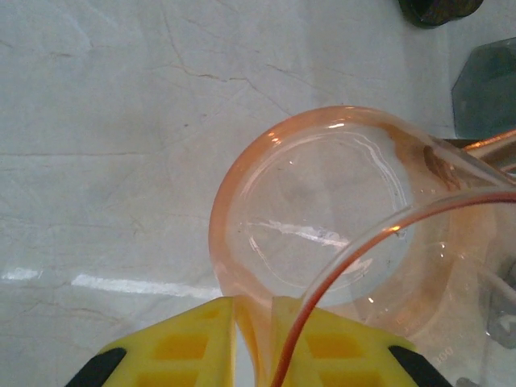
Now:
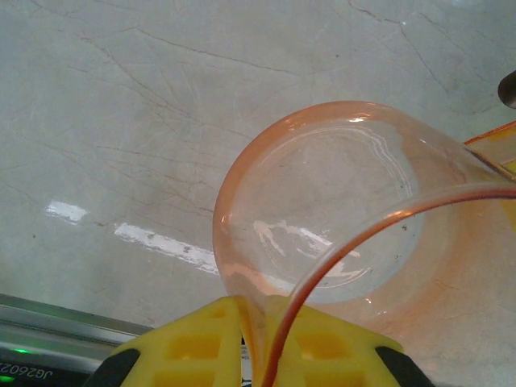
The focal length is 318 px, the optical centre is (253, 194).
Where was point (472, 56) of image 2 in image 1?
[335, 93]
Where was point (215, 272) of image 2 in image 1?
hidden
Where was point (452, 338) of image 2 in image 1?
hidden
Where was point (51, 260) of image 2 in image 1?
out of view
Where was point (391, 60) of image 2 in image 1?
[247, 115]
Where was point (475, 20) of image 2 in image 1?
[327, 60]
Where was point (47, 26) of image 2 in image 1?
out of view
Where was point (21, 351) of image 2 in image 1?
out of view
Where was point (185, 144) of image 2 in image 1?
[36, 250]
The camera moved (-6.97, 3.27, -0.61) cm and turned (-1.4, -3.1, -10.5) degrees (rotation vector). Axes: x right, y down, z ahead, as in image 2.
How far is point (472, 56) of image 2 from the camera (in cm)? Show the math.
Same point in image 1: (335, 93)
Lens distortion: small
Corrected for the turn = (335, 93) rotated by (1.4, 3.1, 10.5) degrees = (373, 101)
Shift in x = 373 - 472 = -99 px
Pixels from centre = 373 - 253 = 120 px
Depth = (focal length * move right - pixels from centre * move ahead) / shift = (318 * (-6.97) - 120 * (-0.61)) / (-99) = (-2216.46 - (-73.2)) / (-99) = -2143.26 / (-99) = 21.6 cm
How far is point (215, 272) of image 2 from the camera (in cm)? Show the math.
Same point in image 1: hidden, so can't triangulate
Depth ~ 20.0 cm
